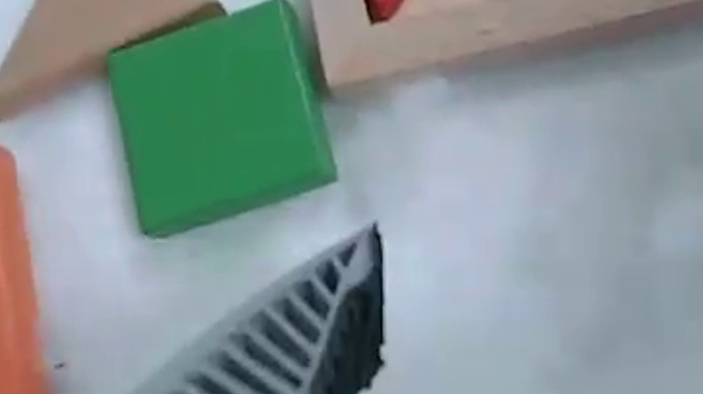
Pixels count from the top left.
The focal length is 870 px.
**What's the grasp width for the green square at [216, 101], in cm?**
About 3.4 centimeters.

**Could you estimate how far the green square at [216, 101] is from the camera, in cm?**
About 15.2 centimeters from the camera.

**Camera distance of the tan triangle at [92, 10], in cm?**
Close to 16.1 centimeters.

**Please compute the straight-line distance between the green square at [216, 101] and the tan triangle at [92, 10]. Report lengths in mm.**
I'd say 31 millimeters.

